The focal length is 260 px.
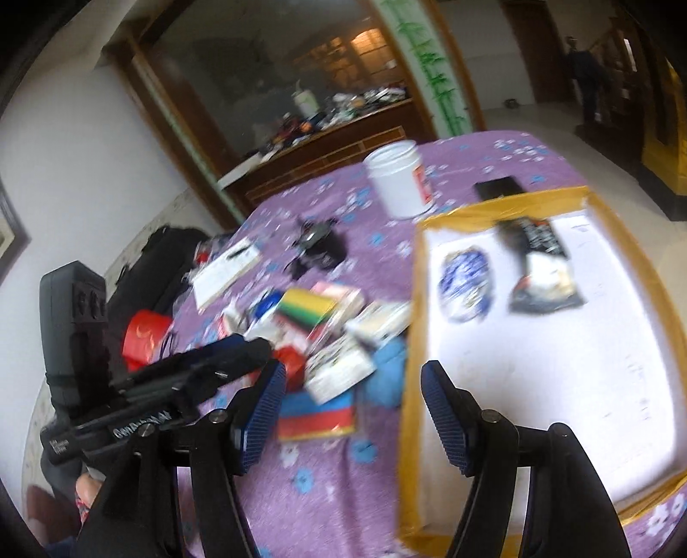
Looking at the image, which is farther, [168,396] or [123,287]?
[123,287]

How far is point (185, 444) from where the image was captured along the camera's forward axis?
0.06m

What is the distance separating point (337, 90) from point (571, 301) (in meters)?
1.39

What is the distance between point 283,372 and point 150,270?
151.3 cm

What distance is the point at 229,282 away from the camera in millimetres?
525

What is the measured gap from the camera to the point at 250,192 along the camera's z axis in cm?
142.4

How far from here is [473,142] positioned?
0.51 metres

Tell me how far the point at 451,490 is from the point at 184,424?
0.572 feet

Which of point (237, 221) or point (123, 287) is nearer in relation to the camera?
point (123, 287)

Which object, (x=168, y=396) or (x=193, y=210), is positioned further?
(x=193, y=210)

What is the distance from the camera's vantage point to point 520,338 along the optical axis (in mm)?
190

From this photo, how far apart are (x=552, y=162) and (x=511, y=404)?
1.484 feet

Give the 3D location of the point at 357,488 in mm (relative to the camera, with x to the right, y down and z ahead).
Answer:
(5, 153, 170)

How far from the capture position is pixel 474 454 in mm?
61

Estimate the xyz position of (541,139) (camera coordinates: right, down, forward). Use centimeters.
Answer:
(196.8, -161.2, 183.2)

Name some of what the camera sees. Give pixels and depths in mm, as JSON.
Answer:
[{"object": "red bag", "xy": [143, 334], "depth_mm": 778}, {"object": "white open jar", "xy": [401, 180], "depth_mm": 353}, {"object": "blue-white pouch", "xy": [465, 279], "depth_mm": 228}, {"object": "black packet", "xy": [541, 261], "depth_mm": 179}, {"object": "dark phone", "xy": [498, 187], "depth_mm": 347}, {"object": "striped yellow-green sponge pack", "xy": [306, 309], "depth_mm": 290}]

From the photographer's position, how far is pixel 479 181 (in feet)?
1.28

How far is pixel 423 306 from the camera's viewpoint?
233mm
